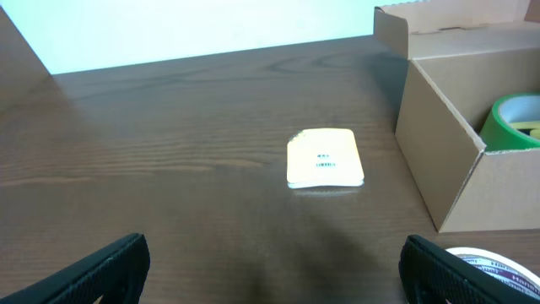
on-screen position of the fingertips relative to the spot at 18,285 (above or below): Above
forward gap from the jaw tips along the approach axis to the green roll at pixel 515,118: 20.2 cm
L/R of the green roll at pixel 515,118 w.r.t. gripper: Right
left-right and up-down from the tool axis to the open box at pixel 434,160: Right by 13.8 cm, down by 3.6 cm
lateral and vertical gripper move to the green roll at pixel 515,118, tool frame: Right by 25.7 cm, down by 2.2 cm
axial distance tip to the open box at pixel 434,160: 13.4 cm
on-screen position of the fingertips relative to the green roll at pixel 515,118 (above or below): Below
